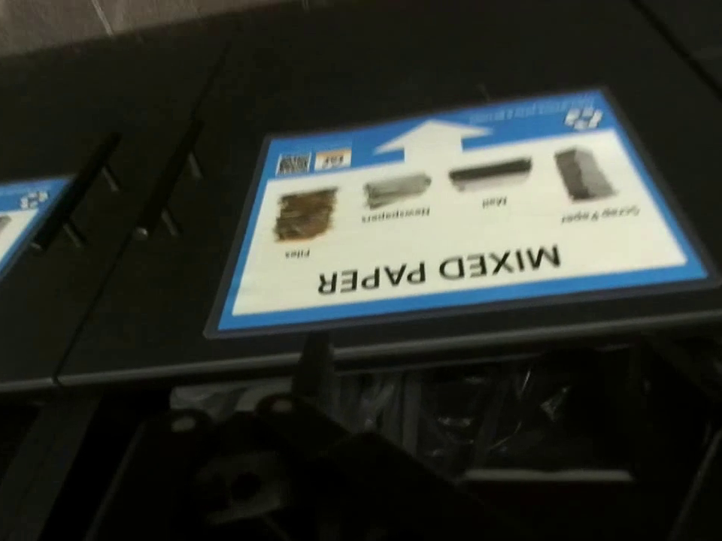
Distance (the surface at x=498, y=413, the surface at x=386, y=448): 60.5 centimetres
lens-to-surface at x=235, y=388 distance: 36.9 centimetres
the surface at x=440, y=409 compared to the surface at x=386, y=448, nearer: The surface at x=386, y=448
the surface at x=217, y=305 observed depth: 36.2 centimetres
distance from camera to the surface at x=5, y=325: 38.9 centimetres
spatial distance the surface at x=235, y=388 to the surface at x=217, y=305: 5.7 centimetres
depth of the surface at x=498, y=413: 65.9 centimetres
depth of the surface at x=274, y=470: 11.4 centimetres
